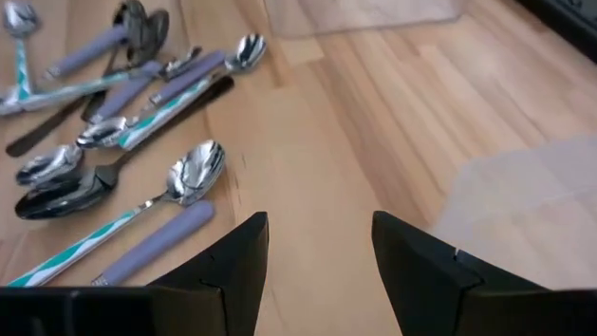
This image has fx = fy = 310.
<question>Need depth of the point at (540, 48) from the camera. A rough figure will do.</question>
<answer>33 cm.</answer>
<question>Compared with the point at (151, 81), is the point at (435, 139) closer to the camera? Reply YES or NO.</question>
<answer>YES.</answer>
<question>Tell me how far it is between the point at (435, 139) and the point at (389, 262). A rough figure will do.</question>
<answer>21 cm.</answer>
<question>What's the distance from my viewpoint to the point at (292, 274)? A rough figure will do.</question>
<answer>22 cm.</answer>
